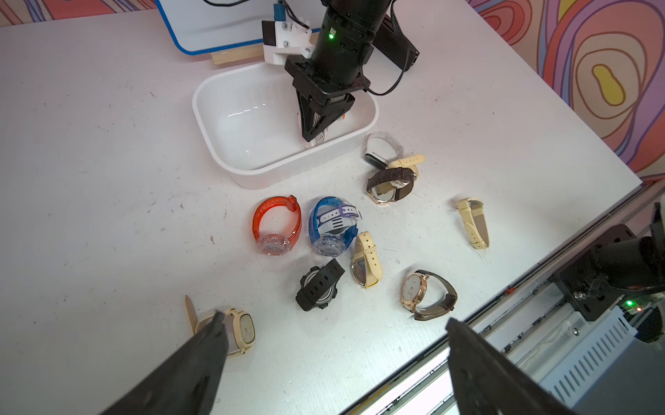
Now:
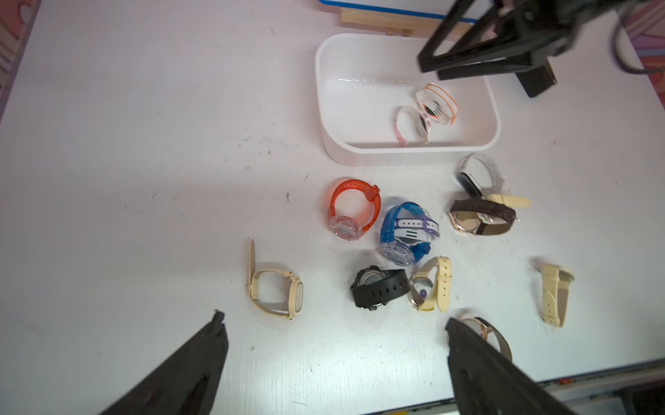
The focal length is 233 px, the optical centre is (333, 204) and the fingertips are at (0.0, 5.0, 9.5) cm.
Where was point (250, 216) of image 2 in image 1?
[178, 274]
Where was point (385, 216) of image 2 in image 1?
[309, 218]
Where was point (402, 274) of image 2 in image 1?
[332, 262]
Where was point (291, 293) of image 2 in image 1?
[236, 328]
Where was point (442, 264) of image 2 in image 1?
[363, 238]
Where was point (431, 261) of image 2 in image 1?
[357, 241]
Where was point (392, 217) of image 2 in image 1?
[313, 217]
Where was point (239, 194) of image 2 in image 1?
[160, 258]
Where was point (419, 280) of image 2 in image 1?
[358, 262]
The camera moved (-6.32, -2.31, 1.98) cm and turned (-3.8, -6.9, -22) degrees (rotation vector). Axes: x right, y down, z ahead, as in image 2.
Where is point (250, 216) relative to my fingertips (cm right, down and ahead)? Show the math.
Match in image 1: (178, 274)
Lens distortion: small
Without the rotation = (178, 274) rotated by (3.8, 6.9, 22) degrees = (206, 201)
Shift in x = 206 - 250 = -44 px
Pixels from centre = 206 - 333 = -127 px
Depth = (focal length · move right - pixels from centre · move ahead) / shift = (233 · (-6.32) - (-127) · 1.98) / (-44) = (-1472.56 - (-251.46)) / (-44) = -1221.1 / (-44) = 27.8 cm
Right of the camera = (x - centre x) · depth / focal length = (250 - 333) · 27.8 / 233 = -9.9 cm
Down from the camera = (y - centre y) · depth / focal length = (216 - 204) · 27.8 / 233 = 1.4 cm
Offset = (right, down, depth) - fingertips = (-9.9, 1.4, 27.8) - (0.0, 5.0, 9.5) = (-9.9, -3.6, 18.3) cm
Would closing now pinch that exact spot? no
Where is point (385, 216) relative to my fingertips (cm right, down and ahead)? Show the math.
Match in image 1: (309, 218)
Lens distortion: small
Without the rotation = (309, 218) rotated by (3.8, 6.9, 22) degrees = (336, 198)
Shift in x = 336 - 385 = -49 px
Pixels from centre = 336 - 333 = 3 px
Depth = (focal length · move right - pixels from centre · move ahead) / shift = (233 · (-6.32) - 3 · 1.98) / (-49) = (-1472.56 - 5.94) / (-49) = -1478.5 / (-49) = 30.2 cm
Right of the camera = (x - centre x) · depth / focal length = (385 - 333) · 30.2 / 233 = 6.7 cm
Down from the camera = (y - centre y) · depth / focal length = (216 - 204) · 30.2 / 233 = 1.6 cm
Offset = (right, down, depth) - fingertips = (6.7, 1.6, 30.2) - (0.0, 5.0, 9.5) = (6.7, -3.4, 20.7) cm
Would closing now pinch that exact spot? no
